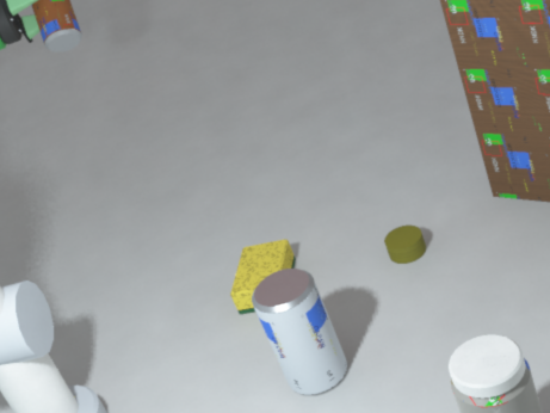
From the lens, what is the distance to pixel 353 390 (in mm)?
1041

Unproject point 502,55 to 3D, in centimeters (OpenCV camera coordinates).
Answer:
(24.8, -16.4, 109.6)

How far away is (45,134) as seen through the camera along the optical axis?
1.862 meters

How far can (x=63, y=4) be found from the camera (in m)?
1.409

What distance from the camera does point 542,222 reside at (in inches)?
45.76

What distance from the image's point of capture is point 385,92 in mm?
1553

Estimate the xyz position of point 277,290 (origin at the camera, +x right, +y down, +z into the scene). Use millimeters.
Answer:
(2, 84, 1014)

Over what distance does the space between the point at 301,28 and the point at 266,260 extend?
0.763m

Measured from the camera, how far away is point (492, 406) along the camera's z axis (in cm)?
82.4

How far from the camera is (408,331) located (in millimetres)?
1087

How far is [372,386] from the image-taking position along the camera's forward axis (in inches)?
40.82

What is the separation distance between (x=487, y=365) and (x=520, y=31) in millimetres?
400

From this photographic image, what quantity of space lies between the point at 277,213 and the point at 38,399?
0.440 meters
